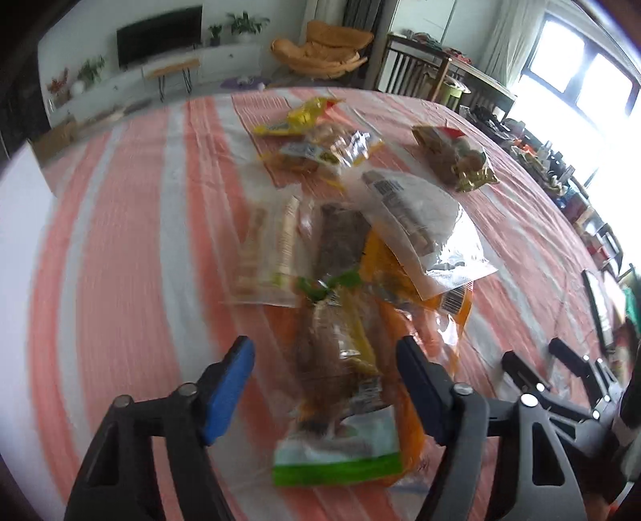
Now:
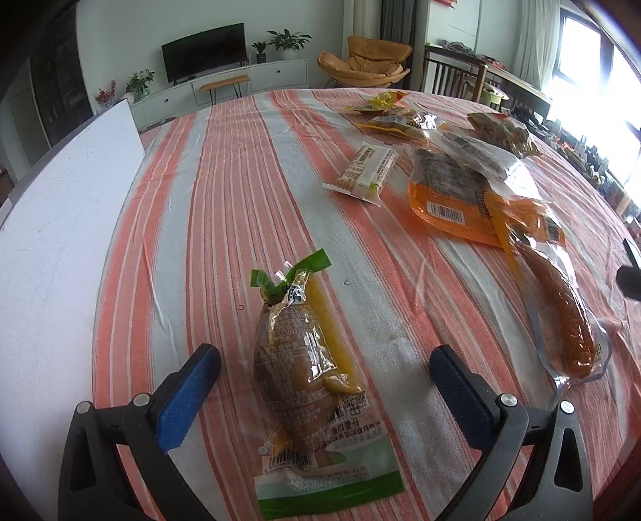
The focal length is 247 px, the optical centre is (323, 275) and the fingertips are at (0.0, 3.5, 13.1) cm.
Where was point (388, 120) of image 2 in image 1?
[298, 152]
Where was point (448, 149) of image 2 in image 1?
[364, 202]
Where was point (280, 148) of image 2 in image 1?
[165, 204]
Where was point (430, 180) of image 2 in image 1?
[323, 270]
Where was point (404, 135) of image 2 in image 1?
[316, 174]
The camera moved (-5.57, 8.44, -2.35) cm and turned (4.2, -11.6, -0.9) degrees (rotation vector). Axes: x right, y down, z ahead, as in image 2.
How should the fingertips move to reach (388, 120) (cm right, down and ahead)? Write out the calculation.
In image 1: (298, 152)
Lens distortion: too large to triangulate
Estimated depth: about 24.5 cm
Right of the camera: about 7.7 cm
Down from the camera: about -18.4 cm
Offset = (right, down, depth) - fingertips = (7.7, -18.4, 24.5) - (0.0, 3.5, 13.1) = (7.7, -21.9, 11.4) cm
Between the fingers? no
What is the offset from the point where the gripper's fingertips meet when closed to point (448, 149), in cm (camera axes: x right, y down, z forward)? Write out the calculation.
In image 1: (364, 202)
Lens distortion: too large to triangulate
Estimated depth: about 20.0 cm
Right of the camera: about 12.5 cm
Down from the camera: about -12.5 cm
Offset = (right, down, depth) - fingertips = (12.5, -12.5, 20.0) - (0.0, 3.5, 13.1) = (12.5, -16.0, 6.9) cm
Between the fingers? no
